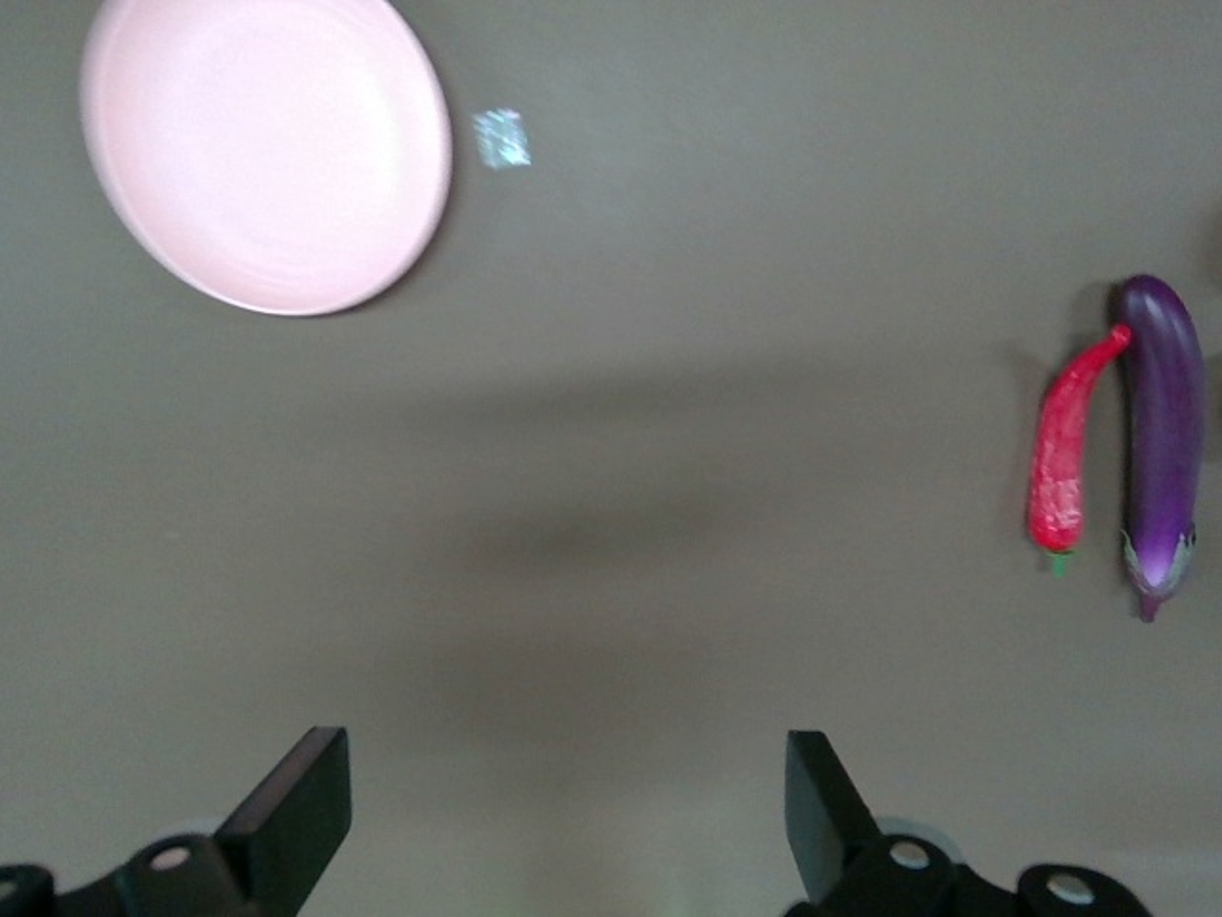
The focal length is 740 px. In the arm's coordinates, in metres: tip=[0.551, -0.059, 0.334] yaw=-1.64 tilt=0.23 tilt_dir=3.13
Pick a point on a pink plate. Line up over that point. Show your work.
Pink plate: at (264, 151)
Spot straight below the gripper: (593, 396)
Offset right in the picture ~ -0.191 m
Offset up in the picture ~ 0.154 m
Picture right, in the arm's axes = (cos(yaw), sin(yaw)) = (cos(-1.64), sin(-1.64)) = (-0.069, -0.998)
Picture up, in the arm's axes = (-sin(yaw), cos(yaw)) = (0.998, -0.069)
Move = offset right * picture right + offset up * picture up = -0.191 * (-0.069, -0.998) + 0.154 * (0.998, -0.069) = (0.167, 0.180) m
Target = tip + move = (0.551, -0.059) + (0.167, 0.180) = (0.718, 0.121) m
Distance to move = sqrt(0.167**2 + 0.180**2) = 0.246 m
Lined up already (within 0.02 m)? 0.246 >= 0.02, so no
